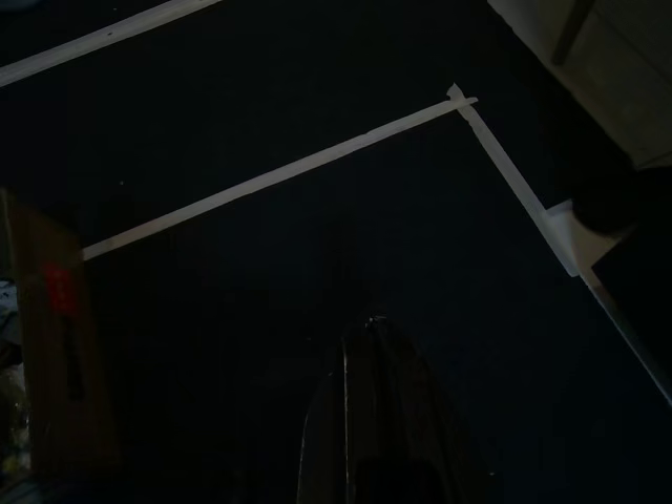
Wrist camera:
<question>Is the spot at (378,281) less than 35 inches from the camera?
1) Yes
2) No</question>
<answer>1</answer>
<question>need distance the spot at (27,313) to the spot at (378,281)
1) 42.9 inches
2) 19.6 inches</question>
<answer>2</answer>
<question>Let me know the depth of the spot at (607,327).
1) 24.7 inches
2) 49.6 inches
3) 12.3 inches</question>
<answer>1</answer>
